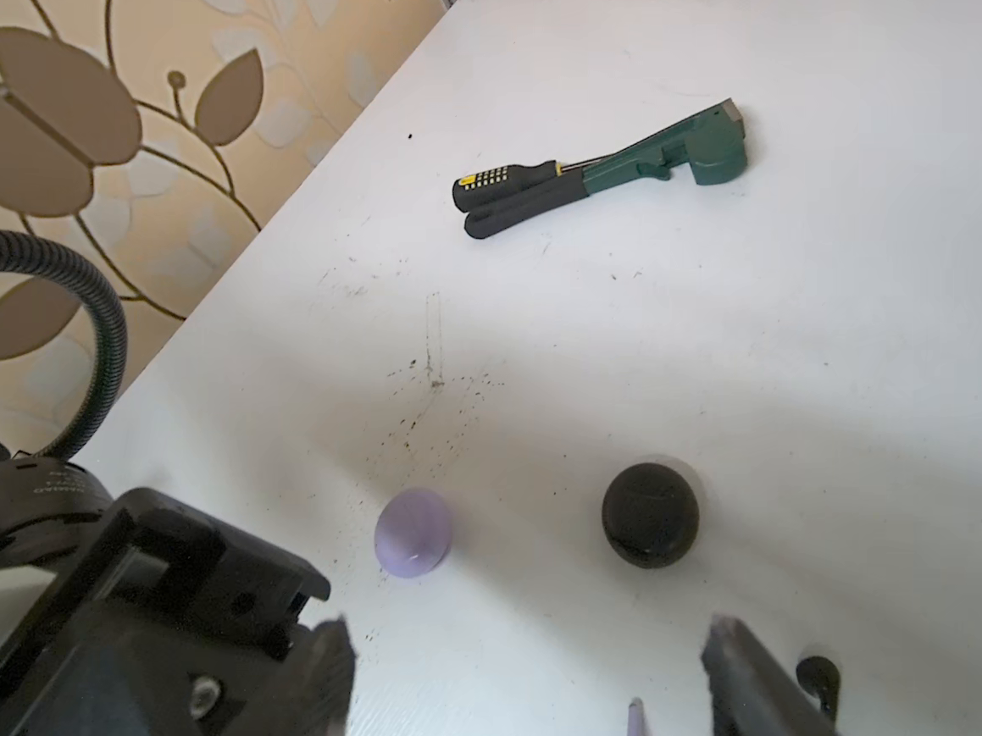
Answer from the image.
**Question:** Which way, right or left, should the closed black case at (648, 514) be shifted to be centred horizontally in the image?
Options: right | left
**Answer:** left

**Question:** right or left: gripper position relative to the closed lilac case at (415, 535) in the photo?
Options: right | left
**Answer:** right

